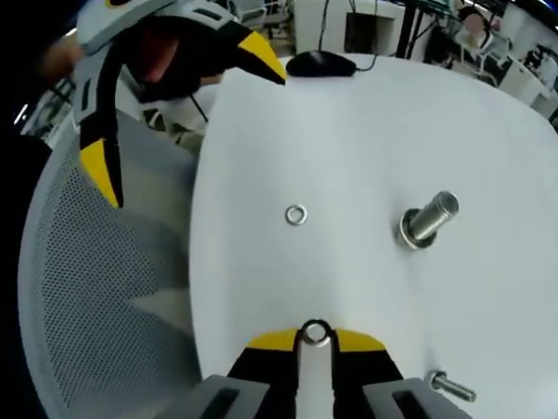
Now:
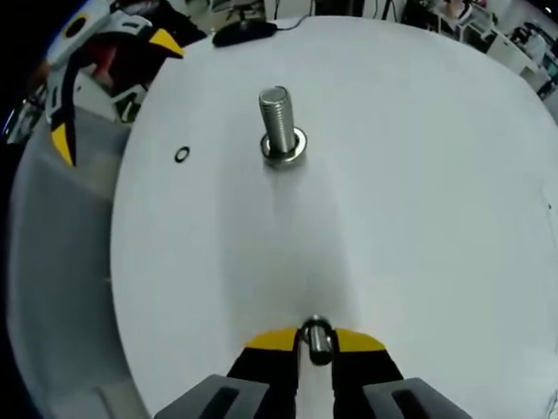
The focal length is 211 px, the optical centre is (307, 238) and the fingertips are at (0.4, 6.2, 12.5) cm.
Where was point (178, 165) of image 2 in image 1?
[292, 228]
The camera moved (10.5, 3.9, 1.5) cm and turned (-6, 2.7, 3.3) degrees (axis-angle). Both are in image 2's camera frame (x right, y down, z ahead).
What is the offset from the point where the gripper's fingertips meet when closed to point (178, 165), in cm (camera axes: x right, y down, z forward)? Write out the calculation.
Match in image 1: (292, 228)
Lens distortion: too large to triangulate
Depth ≈ 16.7 cm
Right of the camera ≈ -12.4 cm
Down from the camera ≈ -7.1 cm
From the fingertips = (right, down, depth) - fingertips = (-12.4, -7.1, 16.7) - (0.4, 6.2, 12.5) = (-12.8, -13.3, 4.2) cm
If I closed now, would that point be between the fingertips? no
